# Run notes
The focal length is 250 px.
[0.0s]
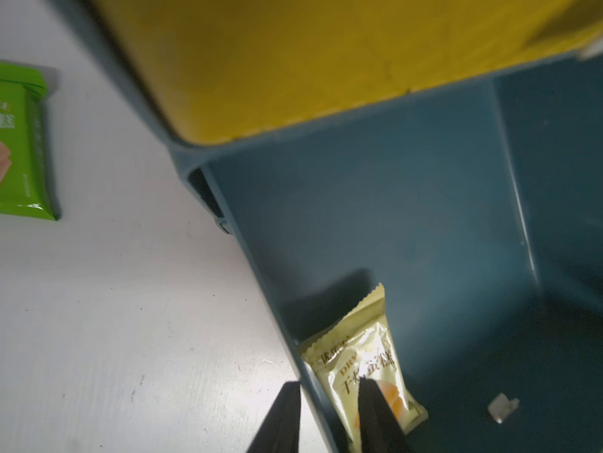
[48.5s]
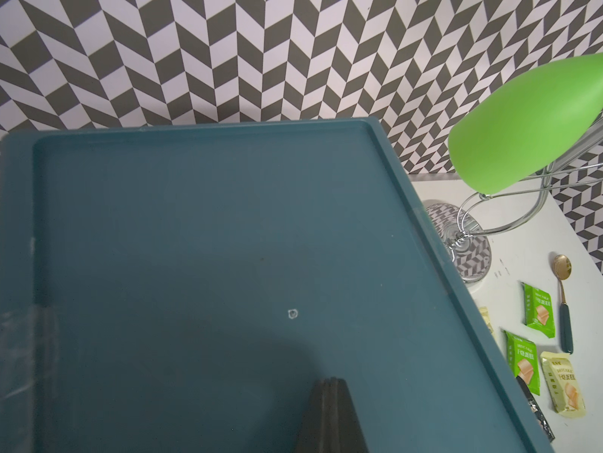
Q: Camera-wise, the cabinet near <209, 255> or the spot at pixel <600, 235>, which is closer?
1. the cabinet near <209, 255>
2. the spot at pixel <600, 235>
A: 1
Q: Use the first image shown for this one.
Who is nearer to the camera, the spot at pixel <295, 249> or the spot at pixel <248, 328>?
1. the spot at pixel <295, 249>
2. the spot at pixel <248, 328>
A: 1
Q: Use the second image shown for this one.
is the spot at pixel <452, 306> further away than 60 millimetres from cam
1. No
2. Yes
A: 2
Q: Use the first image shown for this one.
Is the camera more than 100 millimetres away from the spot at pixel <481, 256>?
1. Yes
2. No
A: 1
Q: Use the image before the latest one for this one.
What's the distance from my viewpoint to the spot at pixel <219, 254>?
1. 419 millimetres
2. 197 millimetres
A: 2
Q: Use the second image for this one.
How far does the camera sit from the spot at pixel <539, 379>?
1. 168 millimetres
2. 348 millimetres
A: 2
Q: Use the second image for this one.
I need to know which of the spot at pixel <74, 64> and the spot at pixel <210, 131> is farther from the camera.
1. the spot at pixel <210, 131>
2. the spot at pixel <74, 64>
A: 2
